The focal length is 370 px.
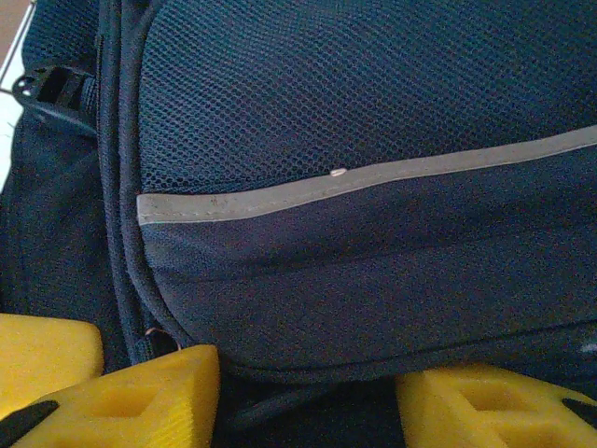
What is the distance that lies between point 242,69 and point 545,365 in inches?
3.99

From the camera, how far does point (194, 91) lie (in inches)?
3.99

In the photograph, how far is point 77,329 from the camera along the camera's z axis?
0.09 meters

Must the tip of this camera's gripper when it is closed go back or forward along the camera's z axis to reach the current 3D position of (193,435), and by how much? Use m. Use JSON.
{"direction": "back", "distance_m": 0.021}

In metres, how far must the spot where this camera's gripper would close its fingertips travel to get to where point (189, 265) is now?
0.04

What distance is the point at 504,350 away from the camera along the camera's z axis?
75 mm

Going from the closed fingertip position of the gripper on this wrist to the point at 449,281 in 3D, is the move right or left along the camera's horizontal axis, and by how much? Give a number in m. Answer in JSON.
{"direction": "right", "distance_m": 0.032}

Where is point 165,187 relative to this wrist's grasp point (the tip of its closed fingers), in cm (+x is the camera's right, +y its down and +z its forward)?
(-3.7, -4.5, 0.4)

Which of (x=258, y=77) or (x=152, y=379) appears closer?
(x=152, y=379)

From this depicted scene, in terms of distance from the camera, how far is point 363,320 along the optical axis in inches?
3.34

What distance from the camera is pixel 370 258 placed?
0.09 m

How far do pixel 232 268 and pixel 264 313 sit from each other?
0.045 ft

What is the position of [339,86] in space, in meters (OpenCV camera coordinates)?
(0.010, -0.035, 0.092)

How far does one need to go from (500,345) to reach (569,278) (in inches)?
0.82

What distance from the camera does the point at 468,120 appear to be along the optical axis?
84 mm

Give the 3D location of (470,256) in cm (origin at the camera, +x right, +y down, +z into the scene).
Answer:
(4.0, 0.7, 8.4)

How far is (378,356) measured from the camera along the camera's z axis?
8.1 cm

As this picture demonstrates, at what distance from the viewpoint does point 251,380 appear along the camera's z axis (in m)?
0.09

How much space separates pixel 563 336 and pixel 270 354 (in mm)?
62

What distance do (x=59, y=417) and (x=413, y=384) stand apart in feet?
0.22

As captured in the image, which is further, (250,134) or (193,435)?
(250,134)

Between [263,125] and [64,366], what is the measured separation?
0.246 feet

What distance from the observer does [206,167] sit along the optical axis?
0.09m

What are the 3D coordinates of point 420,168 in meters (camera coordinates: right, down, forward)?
(0.028, -0.014, 0.084)
